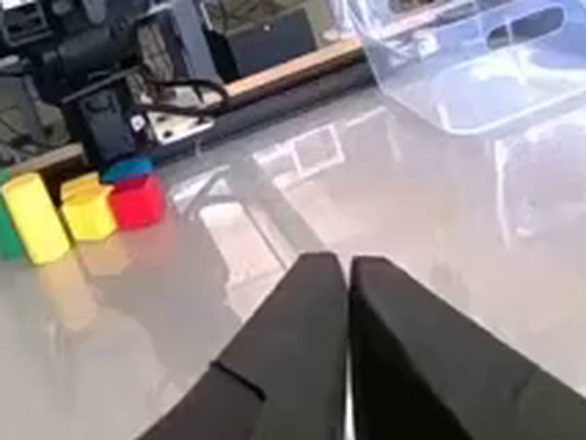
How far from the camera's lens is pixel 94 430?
43.7 centimetres

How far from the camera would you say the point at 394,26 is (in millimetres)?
748

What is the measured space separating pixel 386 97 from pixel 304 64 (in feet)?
0.44

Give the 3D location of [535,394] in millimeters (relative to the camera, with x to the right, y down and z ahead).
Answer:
(19, 13, 71)

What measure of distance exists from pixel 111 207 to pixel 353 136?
193 mm

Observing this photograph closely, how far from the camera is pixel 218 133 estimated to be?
0.77 m

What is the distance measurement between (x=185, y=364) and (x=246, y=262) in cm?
10.1

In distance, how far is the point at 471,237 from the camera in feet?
1.62

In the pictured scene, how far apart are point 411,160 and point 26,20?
272 mm

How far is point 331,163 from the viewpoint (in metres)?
0.65

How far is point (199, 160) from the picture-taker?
75.0 centimetres

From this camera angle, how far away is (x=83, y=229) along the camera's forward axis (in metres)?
0.66

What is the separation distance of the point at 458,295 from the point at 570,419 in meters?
0.38

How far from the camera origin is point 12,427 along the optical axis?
459 millimetres

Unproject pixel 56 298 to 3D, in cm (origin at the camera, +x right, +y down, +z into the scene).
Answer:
(-15.8, 5.1, 59.1)

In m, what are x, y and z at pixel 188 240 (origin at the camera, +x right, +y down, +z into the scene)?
(-0.072, 0.013, 0.608)

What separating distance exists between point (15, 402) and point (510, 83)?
0.38 metres

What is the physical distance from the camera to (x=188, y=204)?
0.67 meters
